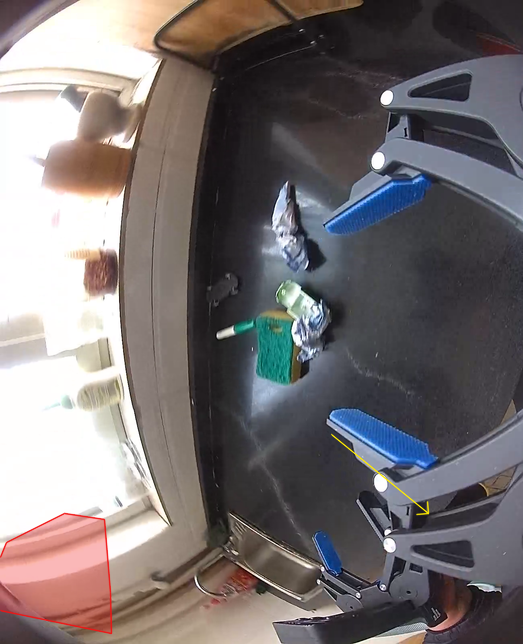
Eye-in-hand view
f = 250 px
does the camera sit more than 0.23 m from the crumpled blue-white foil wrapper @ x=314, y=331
yes
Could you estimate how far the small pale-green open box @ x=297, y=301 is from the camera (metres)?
0.324 m
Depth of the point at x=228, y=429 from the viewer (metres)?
0.488 m
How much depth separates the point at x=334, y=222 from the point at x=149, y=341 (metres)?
0.287 m
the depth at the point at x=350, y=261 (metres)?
0.290 m
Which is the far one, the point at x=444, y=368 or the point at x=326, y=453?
the point at x=326, y=453
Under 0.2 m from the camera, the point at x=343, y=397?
no
